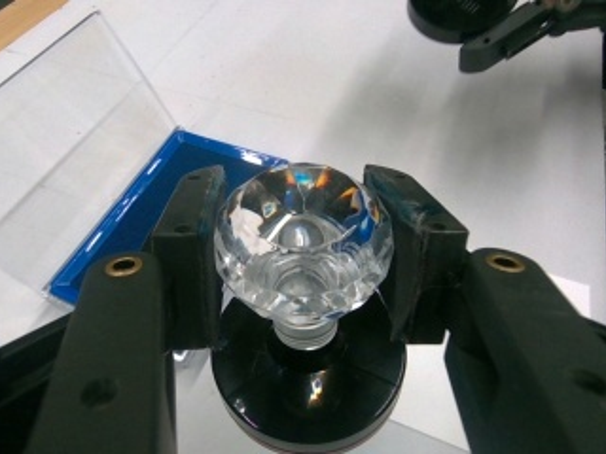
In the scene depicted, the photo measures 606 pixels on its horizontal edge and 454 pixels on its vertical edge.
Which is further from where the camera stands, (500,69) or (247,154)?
(500,69)

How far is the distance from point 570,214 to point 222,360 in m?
0.240

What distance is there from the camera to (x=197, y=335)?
86 millimetres

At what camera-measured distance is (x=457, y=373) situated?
0.081m

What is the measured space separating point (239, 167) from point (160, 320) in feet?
0.657

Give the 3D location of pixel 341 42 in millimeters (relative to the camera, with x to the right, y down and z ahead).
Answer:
(33, -162, 363)

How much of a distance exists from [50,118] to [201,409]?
168 mm

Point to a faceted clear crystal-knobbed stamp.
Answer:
(303,248)

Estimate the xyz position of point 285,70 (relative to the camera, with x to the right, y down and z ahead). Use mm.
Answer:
(-16, -130, 340)

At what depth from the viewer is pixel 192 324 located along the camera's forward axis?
8.5 centimetres

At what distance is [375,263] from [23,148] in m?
0.193

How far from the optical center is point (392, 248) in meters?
0.097

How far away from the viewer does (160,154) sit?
0.853 ft

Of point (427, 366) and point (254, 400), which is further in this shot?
point (427, 366)

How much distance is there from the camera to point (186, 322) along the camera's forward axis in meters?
0.085

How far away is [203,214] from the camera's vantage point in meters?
0.087

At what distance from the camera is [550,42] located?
364 millimetres

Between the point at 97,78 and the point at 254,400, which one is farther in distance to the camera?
the point at 97,78
